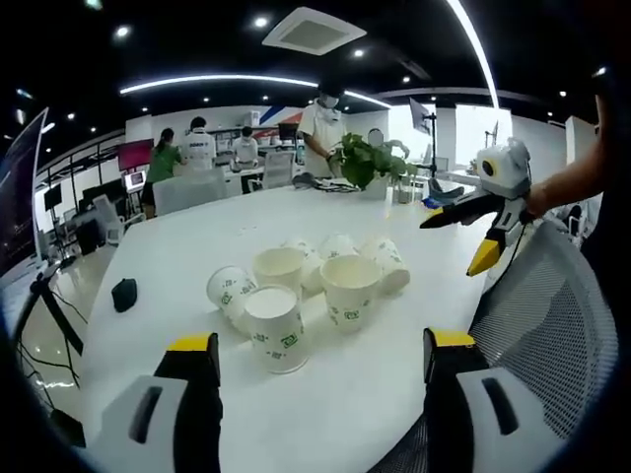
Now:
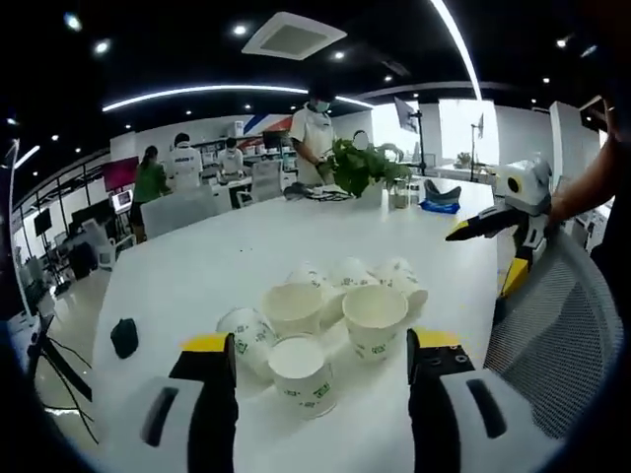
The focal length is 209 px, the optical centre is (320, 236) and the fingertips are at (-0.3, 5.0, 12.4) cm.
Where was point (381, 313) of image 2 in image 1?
[354, 278]
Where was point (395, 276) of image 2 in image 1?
[379, 254]
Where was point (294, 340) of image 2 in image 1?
[271, 290]
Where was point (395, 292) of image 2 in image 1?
[374, 264]
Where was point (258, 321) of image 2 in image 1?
[246, 279]
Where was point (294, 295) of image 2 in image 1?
[279, 254]
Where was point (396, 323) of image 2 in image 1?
[367, 287]
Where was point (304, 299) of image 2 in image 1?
[288, 257]
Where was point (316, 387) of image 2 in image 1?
[284, 335]
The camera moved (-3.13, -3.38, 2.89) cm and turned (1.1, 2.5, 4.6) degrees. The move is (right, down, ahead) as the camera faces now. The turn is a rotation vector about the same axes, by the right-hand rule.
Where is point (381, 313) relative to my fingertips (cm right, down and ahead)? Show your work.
Same point in image 1: (354, 278)
Lens distortion: too large to triangulate
Depth by eye ≈ 23.1 cm
Right of the camera ≈ 7.3 cm
Down from the camera ≈ 9.3 cm
From the fingertips = (right, down, depth) - fingertips = (7.3, 9.3, 23.1) - (-0.3, 5.0, 12.4) = (7.6, 4.3, 10.7) cm
Would closing now pinch that exact spot? no
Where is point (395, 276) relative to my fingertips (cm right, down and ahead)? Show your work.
Same point in image 1: (379, 254)
Lens distortion: too large to triangulate
Depth by eye ≈ 30.3 cm
Right of the camera ≈ 11.7 cm
Down from the camera ≈ 6.2 cm
From the fingertips = (right, down, depth) - fingertips = (11.7, 6.2, 30.3) - (-0.3, 5.0, 12.4) = (12.0, 1.2, 17.9) cm
Would closing now pinch that exact spot? no
